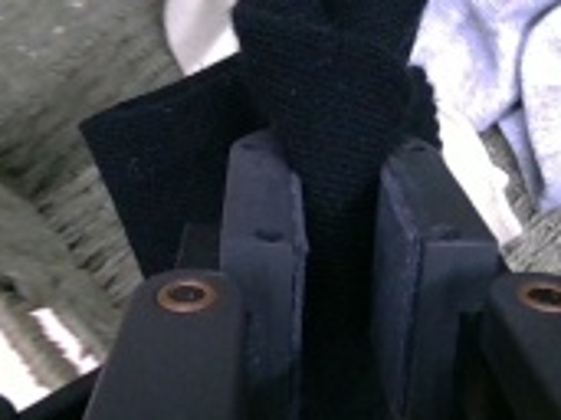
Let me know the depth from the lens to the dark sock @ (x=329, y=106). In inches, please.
About 3.9 in

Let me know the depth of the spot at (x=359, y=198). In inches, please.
About 4.0 in

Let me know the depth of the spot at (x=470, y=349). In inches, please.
About 3.3 in

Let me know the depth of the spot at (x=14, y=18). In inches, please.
About 9.8 in

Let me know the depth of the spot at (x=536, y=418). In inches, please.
About 2.5 in

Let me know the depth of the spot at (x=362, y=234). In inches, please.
About 4.1 in

